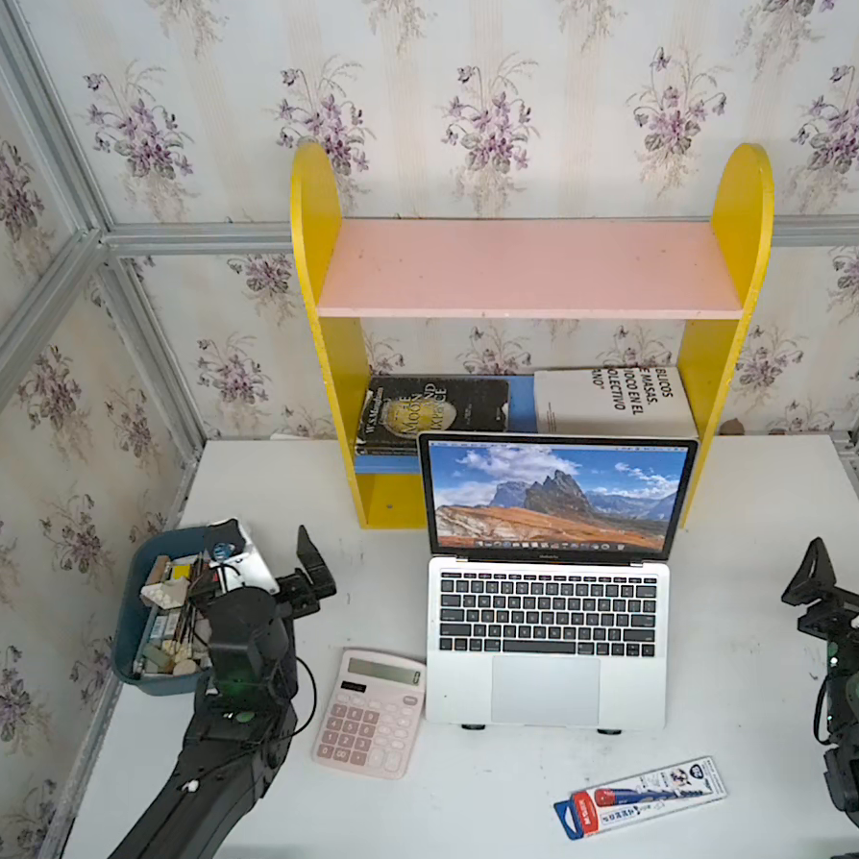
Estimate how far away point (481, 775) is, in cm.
86.5
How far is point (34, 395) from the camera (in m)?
0.858
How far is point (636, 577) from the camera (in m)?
0.886
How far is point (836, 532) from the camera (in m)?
1.112
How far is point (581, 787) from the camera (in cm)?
84.6
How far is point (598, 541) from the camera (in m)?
0.865
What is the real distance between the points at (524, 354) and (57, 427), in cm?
67.6
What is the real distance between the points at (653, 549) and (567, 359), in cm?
42.6
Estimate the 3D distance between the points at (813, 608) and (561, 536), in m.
0.290
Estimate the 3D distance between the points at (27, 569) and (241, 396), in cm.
46.6
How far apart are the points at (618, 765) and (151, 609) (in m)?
0.664
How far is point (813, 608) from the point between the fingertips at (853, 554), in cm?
9.6
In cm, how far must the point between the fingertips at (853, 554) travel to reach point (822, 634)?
10.3
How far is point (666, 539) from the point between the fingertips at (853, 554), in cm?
20.7
